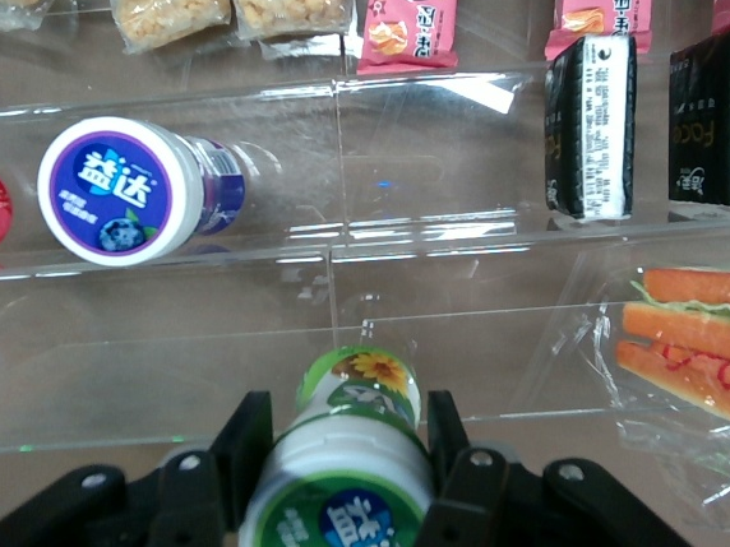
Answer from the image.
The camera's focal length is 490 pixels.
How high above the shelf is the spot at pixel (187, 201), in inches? Around 6.5 in
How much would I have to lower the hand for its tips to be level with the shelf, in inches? Around 7.7 in
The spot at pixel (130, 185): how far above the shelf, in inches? Around 6.7 in
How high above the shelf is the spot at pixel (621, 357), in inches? Around 5.9 in
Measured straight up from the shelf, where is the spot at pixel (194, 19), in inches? Around 1.9 in
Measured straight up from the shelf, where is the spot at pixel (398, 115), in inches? Around 0.0 in
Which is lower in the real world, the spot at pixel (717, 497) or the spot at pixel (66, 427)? The spot at pixel (66, 427)
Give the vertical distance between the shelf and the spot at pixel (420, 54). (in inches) Around 2.4 in
